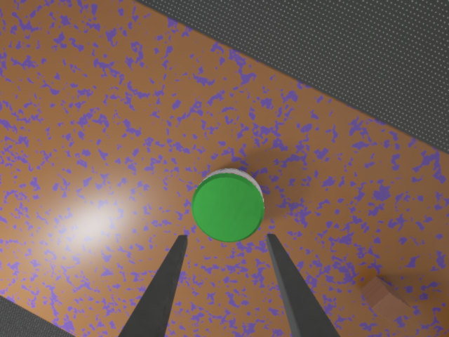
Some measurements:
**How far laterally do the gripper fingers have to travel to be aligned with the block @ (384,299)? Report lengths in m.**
Right 0.181 m

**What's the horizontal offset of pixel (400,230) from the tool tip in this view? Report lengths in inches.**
Right 8.2 in

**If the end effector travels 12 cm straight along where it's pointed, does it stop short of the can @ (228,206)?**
No

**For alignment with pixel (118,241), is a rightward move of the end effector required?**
No

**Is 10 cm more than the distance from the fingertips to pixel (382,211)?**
No

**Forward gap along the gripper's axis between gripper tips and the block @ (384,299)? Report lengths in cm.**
Approximately 4.4 cm

